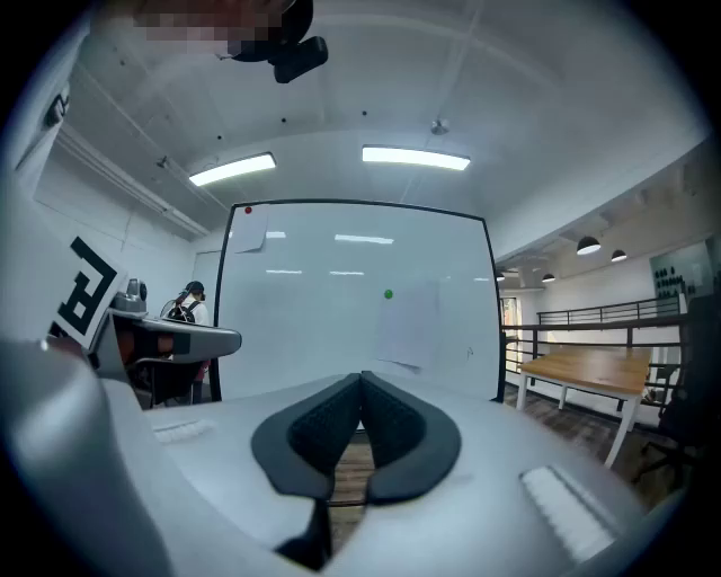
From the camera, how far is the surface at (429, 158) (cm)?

152.0cm

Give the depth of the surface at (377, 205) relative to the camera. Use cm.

66.1cm

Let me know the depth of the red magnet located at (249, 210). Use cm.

59.6cm

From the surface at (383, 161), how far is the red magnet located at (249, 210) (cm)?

162.1cm

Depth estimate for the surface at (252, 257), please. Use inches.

22.1in

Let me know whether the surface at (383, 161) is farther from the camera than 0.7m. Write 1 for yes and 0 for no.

1

